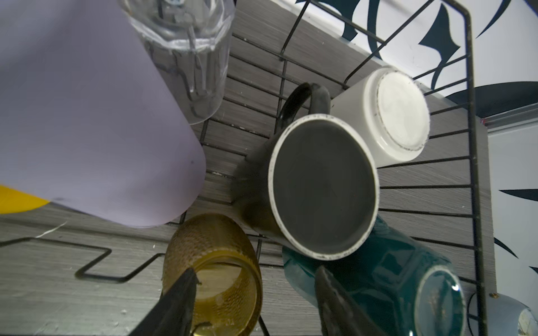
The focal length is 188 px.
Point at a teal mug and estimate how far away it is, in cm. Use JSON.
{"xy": [393, 276], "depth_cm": 10.8}
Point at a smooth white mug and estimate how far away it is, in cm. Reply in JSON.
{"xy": [387, 117], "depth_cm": 15.9}
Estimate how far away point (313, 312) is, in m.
0.228
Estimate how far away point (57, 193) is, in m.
0.067
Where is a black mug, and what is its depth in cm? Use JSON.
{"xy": [322, 186], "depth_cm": 11.1}
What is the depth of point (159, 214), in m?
0.124
